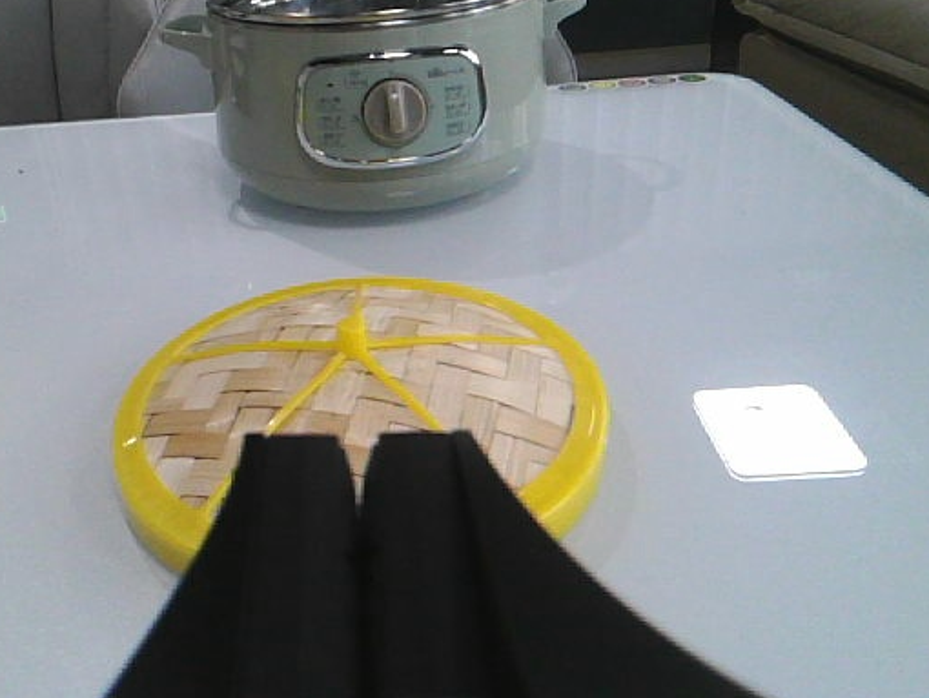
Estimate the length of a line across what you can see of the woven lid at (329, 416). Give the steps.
Physical size ≈ 21.4 cm
Endpoints: (117, 435), (603, 393)
Size in the image = √((603 - 117)² + (435 - 393)²) = 488 px
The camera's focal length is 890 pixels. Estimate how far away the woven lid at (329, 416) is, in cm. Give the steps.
Distance = focal length × physical size / size in the image = 890 × 21.4 / 488 = 39.0 cm
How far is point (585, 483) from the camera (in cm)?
35.0
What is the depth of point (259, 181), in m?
0.63
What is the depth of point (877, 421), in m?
0.40
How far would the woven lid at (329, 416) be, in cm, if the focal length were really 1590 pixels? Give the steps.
Distance = focal length × physical size / size in the image = 1590 × 21.4 / 488 = 69.7 cm
